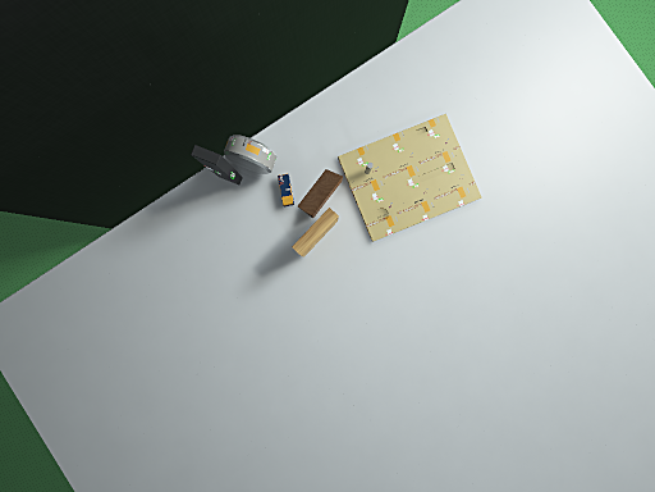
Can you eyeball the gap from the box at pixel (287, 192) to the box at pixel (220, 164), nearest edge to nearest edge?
approximately 66 mm

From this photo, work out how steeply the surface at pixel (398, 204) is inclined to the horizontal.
approximately 0 degrees

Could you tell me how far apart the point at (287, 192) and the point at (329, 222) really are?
approximately 112 mm

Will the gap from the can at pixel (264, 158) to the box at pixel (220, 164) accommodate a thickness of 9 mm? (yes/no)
yes

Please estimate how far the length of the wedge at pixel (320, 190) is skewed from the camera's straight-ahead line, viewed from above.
approximately 36 degrees

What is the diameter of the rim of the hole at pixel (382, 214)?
approximately 24 mm

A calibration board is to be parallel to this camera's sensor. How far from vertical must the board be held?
approximately 87 degrees

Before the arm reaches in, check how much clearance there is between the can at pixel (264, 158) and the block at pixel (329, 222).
approximately 119 mm

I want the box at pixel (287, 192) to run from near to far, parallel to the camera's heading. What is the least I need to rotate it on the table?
approximately 12 degrees

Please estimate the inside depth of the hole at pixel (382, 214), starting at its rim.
approximately 5 mm

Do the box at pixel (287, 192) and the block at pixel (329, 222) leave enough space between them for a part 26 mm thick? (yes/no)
yes

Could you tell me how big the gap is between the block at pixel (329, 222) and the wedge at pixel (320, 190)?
approximately 15 mm

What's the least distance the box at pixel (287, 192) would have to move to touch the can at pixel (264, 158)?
approximately 14 mm

